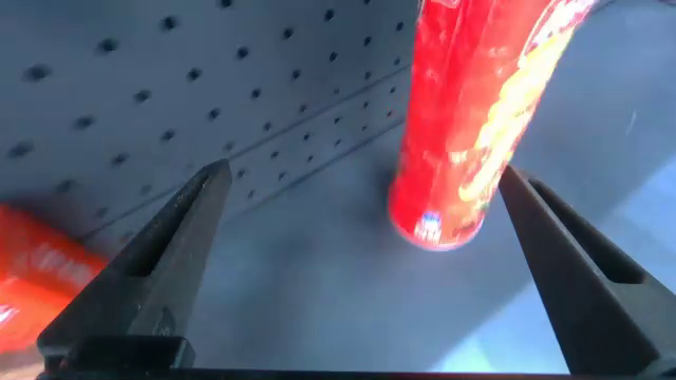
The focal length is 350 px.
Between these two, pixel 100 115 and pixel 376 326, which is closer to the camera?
pixel 100 115

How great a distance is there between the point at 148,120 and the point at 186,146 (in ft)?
0.083

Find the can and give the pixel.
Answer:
(476,116)

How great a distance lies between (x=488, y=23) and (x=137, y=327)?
0.414ft

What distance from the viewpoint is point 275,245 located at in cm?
23.4

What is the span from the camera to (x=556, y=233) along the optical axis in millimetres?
96

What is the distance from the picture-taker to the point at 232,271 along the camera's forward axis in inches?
8.84

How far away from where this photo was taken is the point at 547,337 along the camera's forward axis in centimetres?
19.9

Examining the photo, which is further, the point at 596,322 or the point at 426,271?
the point at 426,271

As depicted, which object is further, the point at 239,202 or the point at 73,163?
the point at 239,202

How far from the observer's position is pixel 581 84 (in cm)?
32.2

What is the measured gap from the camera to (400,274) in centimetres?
22.2

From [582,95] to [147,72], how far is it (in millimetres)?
347

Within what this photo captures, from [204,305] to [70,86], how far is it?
14.0cm

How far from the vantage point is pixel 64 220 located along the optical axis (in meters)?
0.167

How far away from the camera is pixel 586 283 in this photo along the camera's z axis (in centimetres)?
8.4

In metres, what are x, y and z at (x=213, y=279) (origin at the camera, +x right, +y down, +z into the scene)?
(-0.081, 0.054, 0.222)

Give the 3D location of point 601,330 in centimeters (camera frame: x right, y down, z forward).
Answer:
(6.0, 3.1, 7.9)
